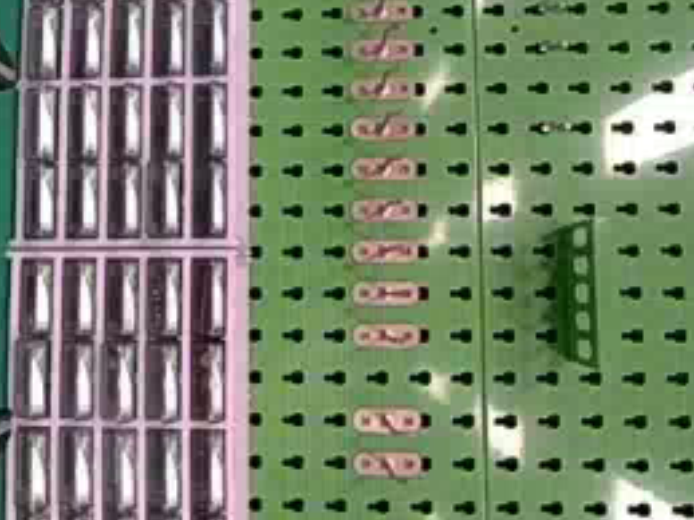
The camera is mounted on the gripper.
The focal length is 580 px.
From the viewpoint of this photo, the surface at (247,274) is 26.1 in away.
From the viewpoint of this photo, the surface at (87,113) is 21.1 in away.
In the comparison between the surface at (451,331) and the surface at (156,290), the closer to the camera is the surface at (156,290).
Looking through the camera, the surface at (446,371) is about 27.6 in away.
As far as I can tell, the surface at (338,264) is 27.5 in from the camera.
The surface at (87,113) and the surface at (100,290) are 6.9 in apart.
